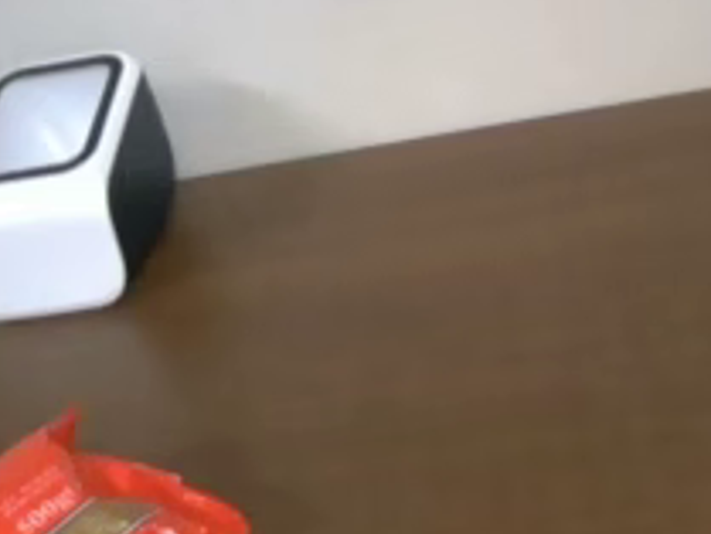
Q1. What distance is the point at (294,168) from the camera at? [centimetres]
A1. About 64.6 centimetres.

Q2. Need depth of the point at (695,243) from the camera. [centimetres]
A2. About 46.4 centimetres.

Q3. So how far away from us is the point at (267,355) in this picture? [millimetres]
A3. About 474 millimetres.

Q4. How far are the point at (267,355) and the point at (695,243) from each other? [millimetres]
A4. About 189 millimetres.

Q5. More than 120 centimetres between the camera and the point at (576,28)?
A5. No.

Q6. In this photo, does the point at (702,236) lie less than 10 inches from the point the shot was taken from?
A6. No.

